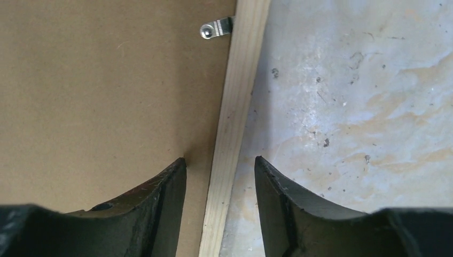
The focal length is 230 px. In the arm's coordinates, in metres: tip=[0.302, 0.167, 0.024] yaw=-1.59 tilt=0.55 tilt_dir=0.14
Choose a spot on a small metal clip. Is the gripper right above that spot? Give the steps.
Small metal clip: pixel (217, 28)
Spot straight below the gripper: (220, 161)
Offset right in the picture ~ -0.002 m
Offset up in the picture ~ 0.079 m
Picture right, in the arm's axes = (cos(yaw), sin(yaw)) = (cos(-1.59), sin(-1.59)) = (-0.019, -1.000)
Picture up, in the arm's axes = (-sin(yaw), cos(yaw)) = (1.000, -0.019)
Move = offset right * picture right + offset up * picture up = -0.002 * (-0.019, -1.000) + 0.079 * (1.000, -0.019) = (0.079, 0.000) m
Target = tip + move = (0.302, 0.167) + (0.079, 0.000) = (0.381, 0.167) m
Length of the move = sqrt(0.079**2 + 0.000**2) = 0.079 m
Lined up (within 0.02 m)? 0.079 >= 0.02, so no
